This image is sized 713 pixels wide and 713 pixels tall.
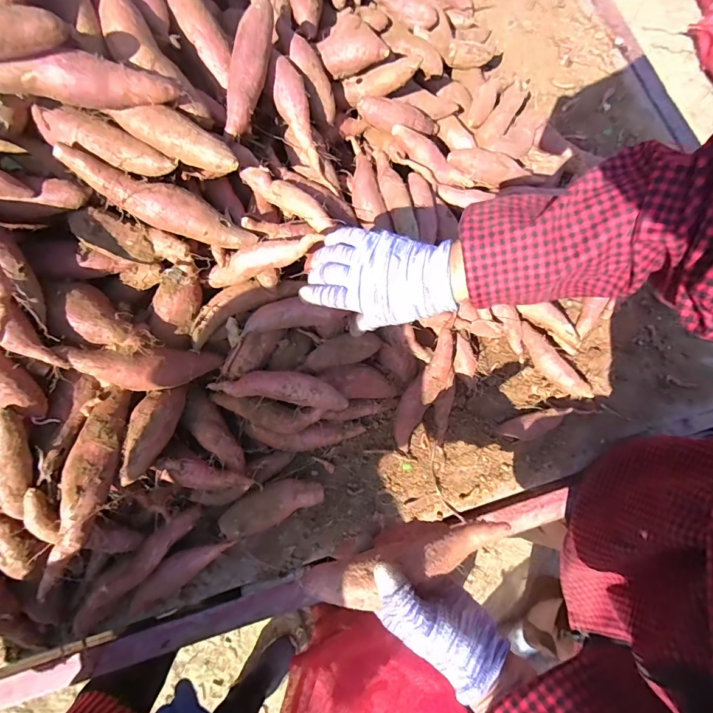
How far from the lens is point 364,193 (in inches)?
22.05

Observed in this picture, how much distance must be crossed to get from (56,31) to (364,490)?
60.6 centimetres

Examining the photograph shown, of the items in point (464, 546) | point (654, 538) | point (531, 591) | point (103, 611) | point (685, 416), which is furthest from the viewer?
point (531, 591)

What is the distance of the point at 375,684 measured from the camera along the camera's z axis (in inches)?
37.28

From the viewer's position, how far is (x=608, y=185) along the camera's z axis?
12.35 inches

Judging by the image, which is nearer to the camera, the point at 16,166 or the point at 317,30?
the point at 16,166

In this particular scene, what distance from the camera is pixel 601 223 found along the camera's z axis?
1.001ft

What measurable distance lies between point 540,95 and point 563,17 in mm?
214

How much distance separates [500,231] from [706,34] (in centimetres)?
233.9

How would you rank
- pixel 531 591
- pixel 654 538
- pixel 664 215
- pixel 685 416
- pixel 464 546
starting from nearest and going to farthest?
1. pixel 664 215
2. pixel 464 546
3. pixel 654 538
4. pixel 685 416
5. pixel 531 591

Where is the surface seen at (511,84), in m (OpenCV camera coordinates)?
(0.280, -0.493, 0.727)

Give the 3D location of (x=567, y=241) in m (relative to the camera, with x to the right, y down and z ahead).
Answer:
(0.168, -0.092, 0.320)

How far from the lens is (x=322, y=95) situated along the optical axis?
1.765ft

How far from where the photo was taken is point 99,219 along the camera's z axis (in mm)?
449

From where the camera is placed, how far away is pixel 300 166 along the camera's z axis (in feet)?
1.79

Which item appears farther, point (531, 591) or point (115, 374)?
point (531, 591)

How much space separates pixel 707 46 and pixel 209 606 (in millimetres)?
2664

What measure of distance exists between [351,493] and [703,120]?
221.2 centimetres

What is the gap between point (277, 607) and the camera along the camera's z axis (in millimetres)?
586

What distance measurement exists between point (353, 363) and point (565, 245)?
12.66 inches

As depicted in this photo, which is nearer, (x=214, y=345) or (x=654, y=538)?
(x=654, y=538)

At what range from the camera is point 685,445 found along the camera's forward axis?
1.526ft

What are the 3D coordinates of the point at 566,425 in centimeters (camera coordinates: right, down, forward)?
(31.9, 10.5, 61.1)
